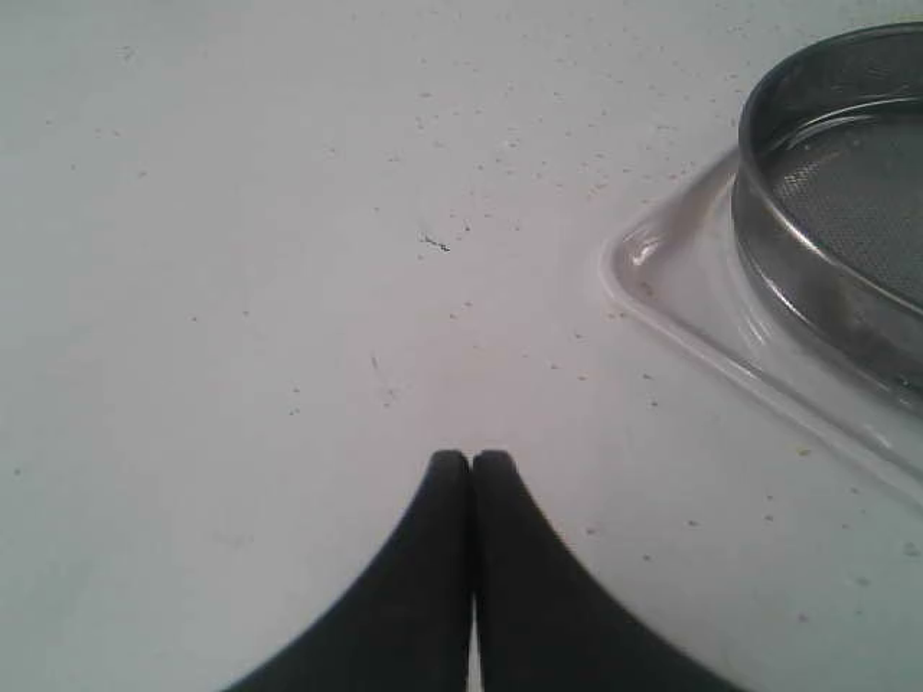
| gripper approach distance the tray at [678, 281] | 18.1 cm. |
| the tray at [678, 281] left-right offset from the gripper axis | 9.0 cm to the right. |
